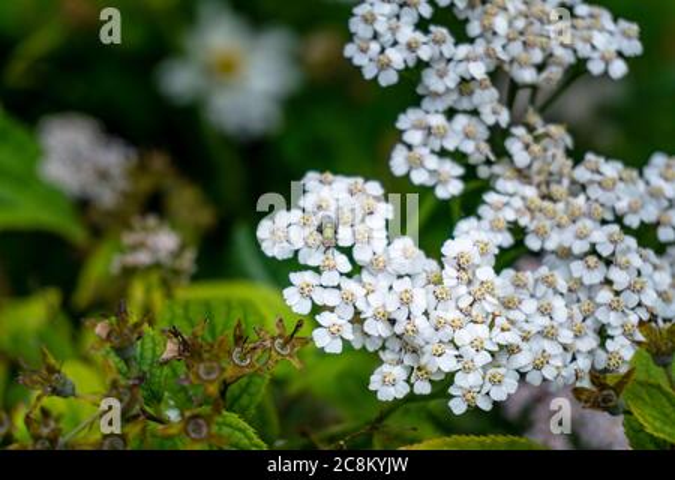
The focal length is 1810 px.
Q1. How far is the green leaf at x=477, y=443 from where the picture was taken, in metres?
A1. 0.272 metres

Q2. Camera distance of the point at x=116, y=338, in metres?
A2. 0.255 metres

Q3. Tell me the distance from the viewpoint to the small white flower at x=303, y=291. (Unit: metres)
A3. 0.269 metres

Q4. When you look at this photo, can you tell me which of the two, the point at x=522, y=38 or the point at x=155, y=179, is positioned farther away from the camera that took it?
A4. the point at x=155, y=179

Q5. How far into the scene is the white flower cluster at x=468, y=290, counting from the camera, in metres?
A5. 0.269 metres

